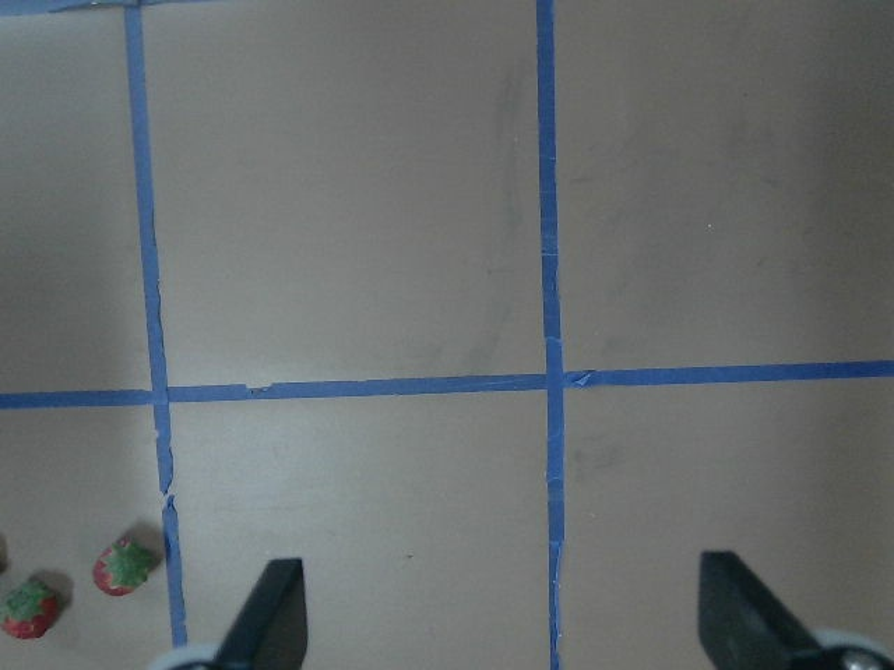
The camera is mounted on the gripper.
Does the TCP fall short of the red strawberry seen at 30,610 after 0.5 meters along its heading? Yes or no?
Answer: no
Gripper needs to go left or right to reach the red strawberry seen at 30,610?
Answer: left
